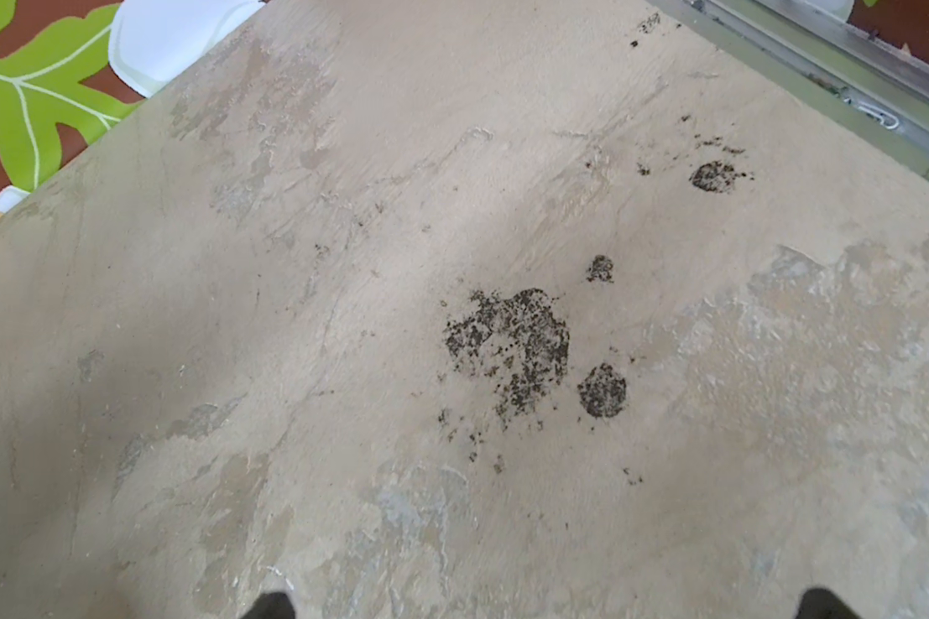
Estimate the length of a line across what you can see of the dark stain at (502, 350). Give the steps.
Real size ≈ 4.0 cm
Opposite edges: (473, 376), (551, 309)
Size in pixels = √((551 - 473)² + (376 - 309)²) = 103 px
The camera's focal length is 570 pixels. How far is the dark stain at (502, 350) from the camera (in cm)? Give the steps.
Depth = focal length × real size / size in pixels = 570 × 4.0 / 103 = 22.1 cm
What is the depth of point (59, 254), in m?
0.35
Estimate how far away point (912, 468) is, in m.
0.17
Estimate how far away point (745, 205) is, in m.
0.23
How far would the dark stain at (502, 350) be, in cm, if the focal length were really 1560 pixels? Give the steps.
Depth = focal length × real size / size in pixels = 1560 × 4.0 / 103 = 60.6 cm
